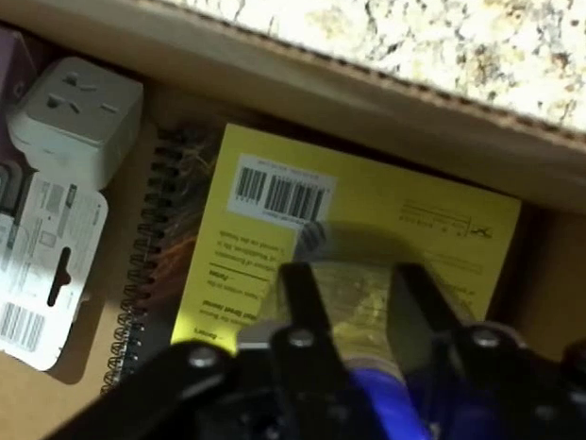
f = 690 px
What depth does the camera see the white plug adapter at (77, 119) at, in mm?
321 mm

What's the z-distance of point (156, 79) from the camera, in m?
0.358 m

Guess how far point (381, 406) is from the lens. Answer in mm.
152 mm

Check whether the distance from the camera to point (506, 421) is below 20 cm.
Yep

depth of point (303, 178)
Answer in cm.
32.7 cm

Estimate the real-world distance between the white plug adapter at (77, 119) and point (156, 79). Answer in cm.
5.4 cm

